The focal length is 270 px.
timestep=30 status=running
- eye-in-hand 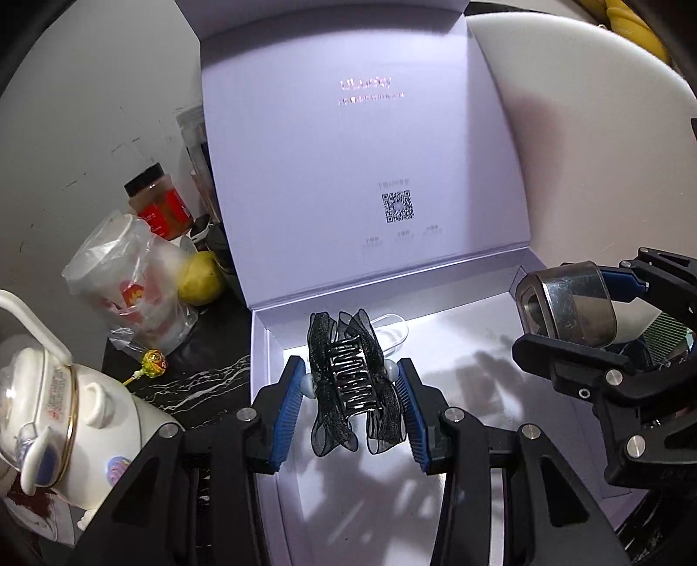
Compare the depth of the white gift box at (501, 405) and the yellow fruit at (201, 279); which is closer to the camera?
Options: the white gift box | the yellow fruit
the white gift box
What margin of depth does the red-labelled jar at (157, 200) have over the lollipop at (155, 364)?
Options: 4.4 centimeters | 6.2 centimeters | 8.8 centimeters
6.2 centimeters
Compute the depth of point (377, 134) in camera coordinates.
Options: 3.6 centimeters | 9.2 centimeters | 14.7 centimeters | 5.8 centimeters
14.7 centimeters
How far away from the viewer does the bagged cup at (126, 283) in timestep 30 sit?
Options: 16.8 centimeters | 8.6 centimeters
16.8 centimeters
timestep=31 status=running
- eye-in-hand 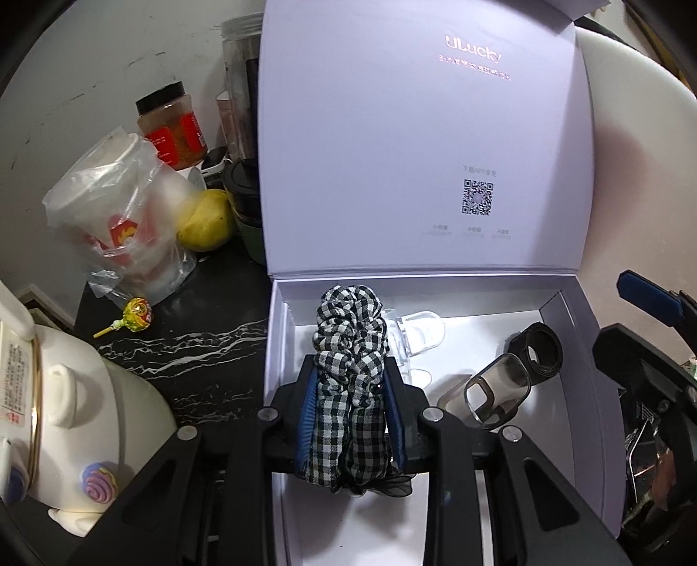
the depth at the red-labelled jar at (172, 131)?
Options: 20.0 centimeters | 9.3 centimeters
20.0 centimeters
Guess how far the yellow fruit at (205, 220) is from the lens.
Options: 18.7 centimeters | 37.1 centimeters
18.7 centimeters
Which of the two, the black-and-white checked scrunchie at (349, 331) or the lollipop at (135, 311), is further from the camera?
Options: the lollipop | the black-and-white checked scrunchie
the lollipop
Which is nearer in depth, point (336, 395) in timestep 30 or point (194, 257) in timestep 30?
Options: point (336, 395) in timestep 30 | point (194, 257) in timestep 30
point (336, 395) in timestep 30
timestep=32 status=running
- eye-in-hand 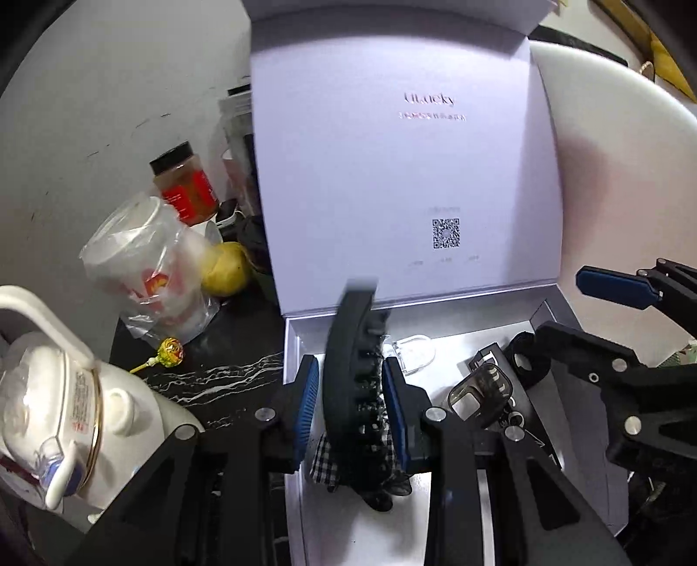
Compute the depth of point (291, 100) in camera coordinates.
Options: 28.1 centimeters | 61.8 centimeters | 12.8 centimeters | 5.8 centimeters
12.8 centimeters
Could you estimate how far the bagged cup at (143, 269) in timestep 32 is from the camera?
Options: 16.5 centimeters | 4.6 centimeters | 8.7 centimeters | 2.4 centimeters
16.5 centimeters
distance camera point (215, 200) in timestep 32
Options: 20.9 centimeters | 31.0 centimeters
31.0 centimeters
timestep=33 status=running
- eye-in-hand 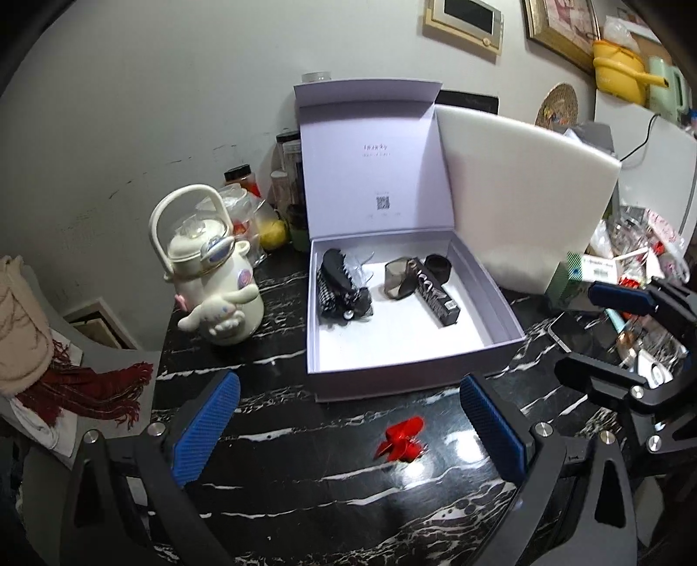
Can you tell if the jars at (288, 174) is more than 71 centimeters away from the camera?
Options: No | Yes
No
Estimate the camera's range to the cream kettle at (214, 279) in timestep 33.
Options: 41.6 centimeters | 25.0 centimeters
25.0 centimeters
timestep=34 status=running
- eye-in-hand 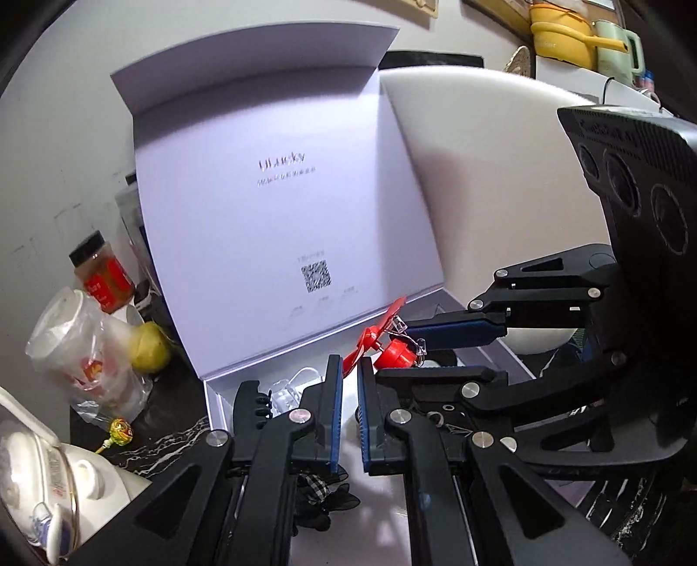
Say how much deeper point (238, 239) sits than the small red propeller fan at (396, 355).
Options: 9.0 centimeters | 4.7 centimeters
4.7 centimeters
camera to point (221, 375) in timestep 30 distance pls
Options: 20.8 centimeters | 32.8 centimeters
20.8 centimeters
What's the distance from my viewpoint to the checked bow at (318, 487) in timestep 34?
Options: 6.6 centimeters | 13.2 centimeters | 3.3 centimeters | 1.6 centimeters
13.2 centimeters
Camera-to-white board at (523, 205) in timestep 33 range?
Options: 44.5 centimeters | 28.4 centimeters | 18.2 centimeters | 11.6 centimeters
28.4 centimeters
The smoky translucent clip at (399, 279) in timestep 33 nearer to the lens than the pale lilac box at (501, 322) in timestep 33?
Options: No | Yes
No
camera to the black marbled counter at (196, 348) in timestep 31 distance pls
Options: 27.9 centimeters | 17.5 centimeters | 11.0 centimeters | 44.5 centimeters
17.5 centimeters
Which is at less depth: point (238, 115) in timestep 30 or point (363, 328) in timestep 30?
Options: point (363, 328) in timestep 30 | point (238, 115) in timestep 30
point (363, 328) in timestep 30
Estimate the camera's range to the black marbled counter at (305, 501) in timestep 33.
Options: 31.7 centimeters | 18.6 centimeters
18.6 centimeters
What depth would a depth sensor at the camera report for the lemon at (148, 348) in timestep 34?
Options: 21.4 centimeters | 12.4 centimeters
21.4 centimeters
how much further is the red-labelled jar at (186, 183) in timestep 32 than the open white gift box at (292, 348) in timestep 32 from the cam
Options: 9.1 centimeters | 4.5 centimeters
9.1 centimeters
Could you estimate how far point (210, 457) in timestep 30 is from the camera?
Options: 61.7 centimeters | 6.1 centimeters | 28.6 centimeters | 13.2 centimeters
6.1 centimeters
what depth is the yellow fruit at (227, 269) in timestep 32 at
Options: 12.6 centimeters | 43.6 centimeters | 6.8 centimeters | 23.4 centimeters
23.4 centimeters
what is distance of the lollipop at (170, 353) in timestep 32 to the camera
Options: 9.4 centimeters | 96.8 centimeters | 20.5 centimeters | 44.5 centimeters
20.5 centimeters
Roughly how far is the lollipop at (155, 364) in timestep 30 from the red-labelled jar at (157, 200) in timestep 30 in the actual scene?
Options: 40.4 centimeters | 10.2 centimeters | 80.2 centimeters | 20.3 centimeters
20.3 centimeters
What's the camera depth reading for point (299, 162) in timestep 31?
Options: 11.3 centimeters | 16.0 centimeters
11.3 centimeters
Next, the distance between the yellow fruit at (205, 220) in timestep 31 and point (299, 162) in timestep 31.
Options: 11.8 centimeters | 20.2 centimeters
11.8 centimeters
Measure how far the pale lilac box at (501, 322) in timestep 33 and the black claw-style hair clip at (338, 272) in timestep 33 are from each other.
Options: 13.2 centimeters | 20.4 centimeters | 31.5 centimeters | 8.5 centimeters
20.4 centimeters
